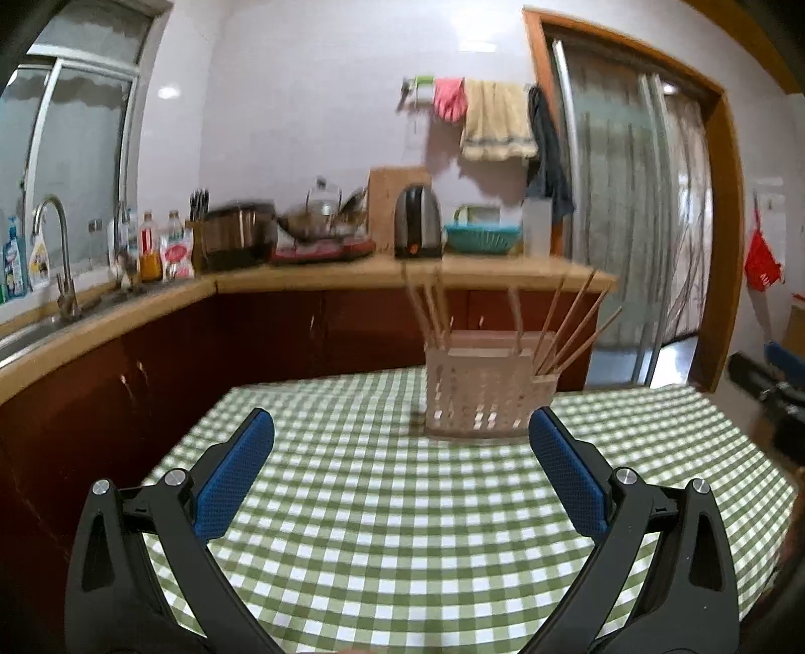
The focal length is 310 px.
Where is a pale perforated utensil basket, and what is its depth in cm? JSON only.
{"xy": [484, 391], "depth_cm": 38.6}
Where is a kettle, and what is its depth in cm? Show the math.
Pixel: (417, 223)
Edges: (394, 221), (440, 221)
Span in the image = 440 − 394 = 46 px
Physical span ≈ 13.7 cm
Depth = focal length × physical span ÷ span in the image = 310 × 13.7 ÷ 46 = 92.3 cm
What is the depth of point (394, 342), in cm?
79.9
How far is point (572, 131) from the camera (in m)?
1.08
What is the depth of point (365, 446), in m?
0.42
